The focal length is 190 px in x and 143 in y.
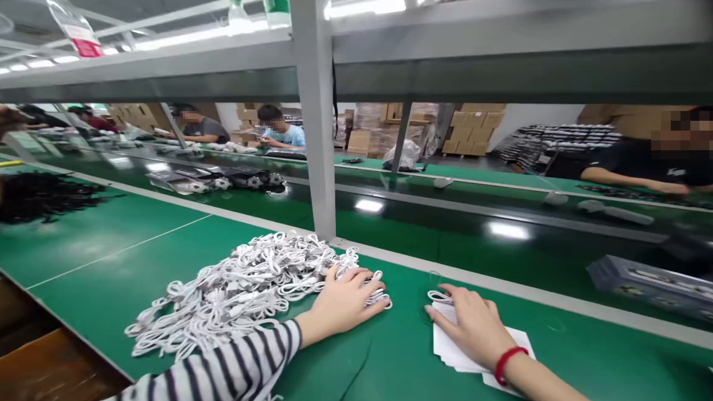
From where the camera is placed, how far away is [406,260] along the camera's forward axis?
1.406 ft

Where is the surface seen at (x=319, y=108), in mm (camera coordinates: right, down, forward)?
(-57, -184, 301)

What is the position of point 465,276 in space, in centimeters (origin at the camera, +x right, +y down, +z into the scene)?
(22.1, 20.6, 38.6)

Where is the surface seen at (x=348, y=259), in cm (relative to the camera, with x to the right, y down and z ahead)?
(-1.7, 16.1, 39.0)

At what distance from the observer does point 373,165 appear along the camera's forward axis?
1.354m

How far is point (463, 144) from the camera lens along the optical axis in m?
4.804

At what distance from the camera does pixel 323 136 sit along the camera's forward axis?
0.327 m

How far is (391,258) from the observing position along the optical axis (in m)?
0.433

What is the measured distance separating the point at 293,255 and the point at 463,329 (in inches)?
12.41

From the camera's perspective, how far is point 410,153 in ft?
3.440

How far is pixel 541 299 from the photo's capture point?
0.338 meters

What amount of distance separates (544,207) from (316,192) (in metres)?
0.936

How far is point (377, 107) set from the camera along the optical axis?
3.956 meters

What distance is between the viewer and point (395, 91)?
915 mm
